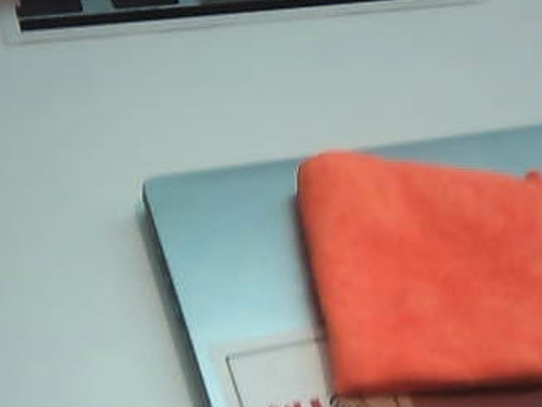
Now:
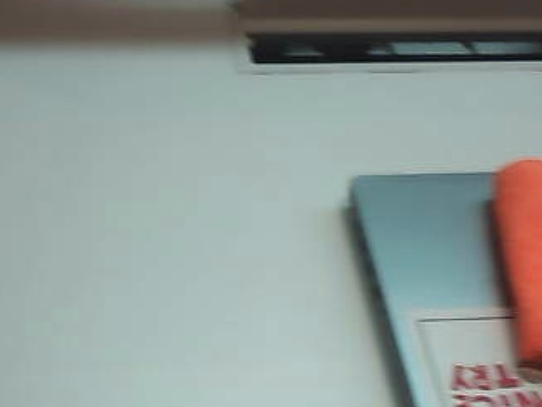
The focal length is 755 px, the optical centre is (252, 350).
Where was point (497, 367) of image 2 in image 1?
[313, 403]
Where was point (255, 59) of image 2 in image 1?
[23, 23]
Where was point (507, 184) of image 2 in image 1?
[310, 183]
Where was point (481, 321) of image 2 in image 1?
[294, 348]
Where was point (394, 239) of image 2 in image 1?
[196, 255]
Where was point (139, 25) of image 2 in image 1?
out of view
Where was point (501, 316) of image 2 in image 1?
[314, 339]
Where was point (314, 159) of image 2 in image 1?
[105, 151]
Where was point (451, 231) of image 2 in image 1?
[257, 237]
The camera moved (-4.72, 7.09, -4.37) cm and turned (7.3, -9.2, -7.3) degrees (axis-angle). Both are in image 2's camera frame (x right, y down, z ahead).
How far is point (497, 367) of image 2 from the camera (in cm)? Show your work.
Match in image 1: (313, 403)
Lens distortion: small
Corrected for the turn = (313, 403) rotated by (-7.3, 9.2, 7.3) degrees = (426, 519)
Parallax in y = 519 − 367 = 152 px
Pixels from centre = 519 − 350 = 169 px
Depth = (focal length × move down − pixels from centre × move ahead) / parallax = (755 × 7.09 − 169 × (-4.37)) / 152 = (5352.95 − (-738.53)) / 152 = 6091.48 / 152 = 40.1 cm
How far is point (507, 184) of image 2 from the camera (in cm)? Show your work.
Match in image 1: (310, 183)
Lens distortion: small
Corrected for the turn = (310, 183) rotated by (-7.3, 9.2, 7.3) degrees = (447, 295)
Parallax in y = 295 − 184 = 111 px
Pixels from centre = 295 − 350 = -55 px
Depth = (focal length × move down − pixels from centre × move ahead) / parallax = (755 × 7.09 − (-55) × (-4.37)) / 111 = (5352.95 − 240.35) / 111 = 5112.6 / 111 = 46.1 cm
